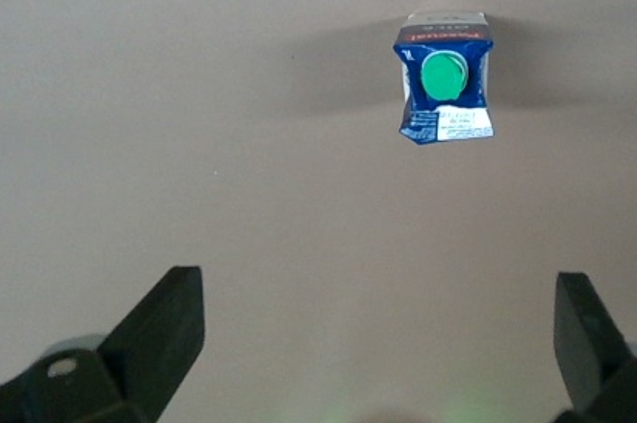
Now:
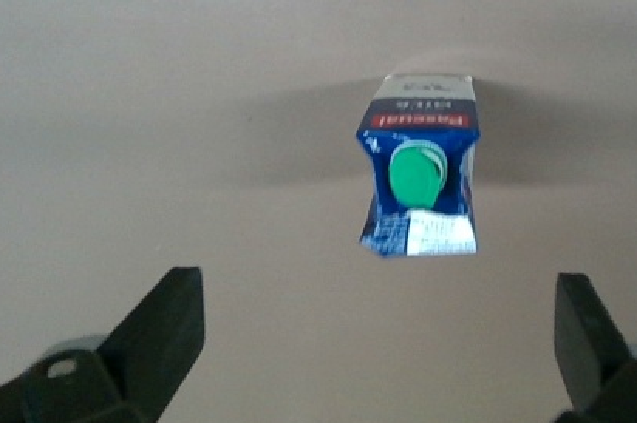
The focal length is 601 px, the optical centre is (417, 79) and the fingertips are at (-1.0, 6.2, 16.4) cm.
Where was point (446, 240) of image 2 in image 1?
[468, 126]
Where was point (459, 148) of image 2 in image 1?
[477, 55]
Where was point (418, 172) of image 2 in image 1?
[445, 72]
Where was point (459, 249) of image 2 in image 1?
[480, 133]
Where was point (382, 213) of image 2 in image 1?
[416, 109]
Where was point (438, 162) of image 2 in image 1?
[460, 65]
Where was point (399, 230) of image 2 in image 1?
[431, 121]
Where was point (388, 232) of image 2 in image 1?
[422, 123]
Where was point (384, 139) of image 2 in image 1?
[416, 50]
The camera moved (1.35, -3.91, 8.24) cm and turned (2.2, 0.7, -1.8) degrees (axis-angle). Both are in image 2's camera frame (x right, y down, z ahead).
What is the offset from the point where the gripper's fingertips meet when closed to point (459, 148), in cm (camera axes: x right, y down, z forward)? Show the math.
Same point in image 1: (477, 55)
Lens distortion: small
With the camera's turn undone = (477, 55) rotated by (-2.2, -0.7, 1.8) degrees = (470, 80)
Parallax in y = 80 - 148 = -68 px
Pixels from centre = 80 - 79 = 1 px
Depth = (focal length * move down - pixels from centre * move ahead) / parallax = (601 * (-3.91) - 1 * 8.24) / (-68) = (-2349.91 - 8.24) / (-68) = -2358.15 / (-68) = 34.7 cm
Right of the camera = (x - centre x) * depth / focal length = (459 - 417) * 34.7 / 601 = 2.4 cm
Down from the camera = (y - centre y) * depth / focal length = (148 - 79) * 34.7 / 601 = 4.0 cm
Offset = (right, down, depth) - fingertips = (2.4, 4.0, 34.7) - (-1.0, 6.2, 16.4) = (3.4, -2.2, 18.3) cm
Between the fingers? no
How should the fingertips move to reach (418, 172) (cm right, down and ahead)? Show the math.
Same point in image 1: (445, 72)
Lens distortion: small
With the camera's turn undone = (445, 72) rotated by (-2.2, -0.7, 1.8) degrees = (437, 96)
Parallax in y = 96 - 172 = -76 px
Pixels from centre = 96 - 79 = 17 px
Depth = (focal length * move down - pixels from centre * move ahead) / parallax = (601 * (-3.91) - 17 * 8.24) / (-76) = (-2349.91 - 140.08) / (-76) = -2489.99 / (-76) = 32.8 cm
Right of the camera = (x - centre x) * depth / focal length = (418 - 417) * 32.8 / 601 = 0.1 cm
Down from the camera = (y - centre y) * depth / focal length = (172 - 79) * 32.8 / 601 = 5.1 cm
Offset = (right, down, depth) - fingertips = (0.1, 5.1, 32.8) - (-1.0, 6.2, 16.4) = (1.1, -1.1, 16.4) cm
Between the fingers? no
